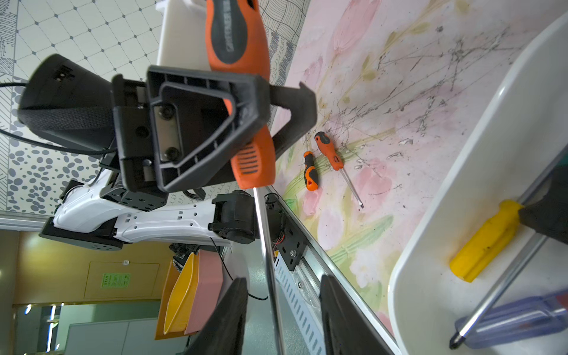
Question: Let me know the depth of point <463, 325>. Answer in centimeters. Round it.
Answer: 15 centimeters

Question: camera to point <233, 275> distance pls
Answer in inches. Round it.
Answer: 26 inches

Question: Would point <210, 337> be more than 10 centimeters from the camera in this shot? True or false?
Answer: false

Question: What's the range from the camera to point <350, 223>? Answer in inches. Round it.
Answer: 12 inches

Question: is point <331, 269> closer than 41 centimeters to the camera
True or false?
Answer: true

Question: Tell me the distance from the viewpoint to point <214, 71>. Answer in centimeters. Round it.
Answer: 9 centimeters

